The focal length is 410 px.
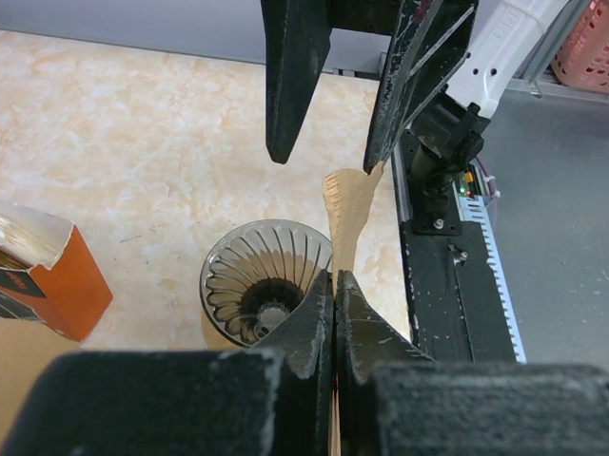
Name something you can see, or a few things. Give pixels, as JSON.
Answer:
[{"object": "glass ribbed dripper", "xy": [261, 277]}]

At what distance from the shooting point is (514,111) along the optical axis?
2.367 feet

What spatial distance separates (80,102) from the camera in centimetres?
62.2

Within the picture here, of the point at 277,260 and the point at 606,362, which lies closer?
the point at 277,260

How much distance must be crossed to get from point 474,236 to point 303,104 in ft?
1.480

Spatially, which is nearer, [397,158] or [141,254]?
[141,254]

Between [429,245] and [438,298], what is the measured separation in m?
0.076

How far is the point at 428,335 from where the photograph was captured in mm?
463

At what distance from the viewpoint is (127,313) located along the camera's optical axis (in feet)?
1.474

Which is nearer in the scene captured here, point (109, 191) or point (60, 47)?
point (109, 191)

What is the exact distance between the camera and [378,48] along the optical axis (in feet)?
2.515

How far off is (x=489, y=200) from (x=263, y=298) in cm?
39.3

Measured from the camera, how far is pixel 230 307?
0.325 metres

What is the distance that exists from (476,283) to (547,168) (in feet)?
0.934

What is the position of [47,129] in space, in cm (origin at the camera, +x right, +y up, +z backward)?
(-35.1, 13.5, -58.5)

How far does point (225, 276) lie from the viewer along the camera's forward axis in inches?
12.90

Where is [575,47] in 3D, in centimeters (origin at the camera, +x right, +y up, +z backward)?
(51.7, 34.5, -74.0)

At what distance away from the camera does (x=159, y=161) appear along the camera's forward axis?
0.572 meters
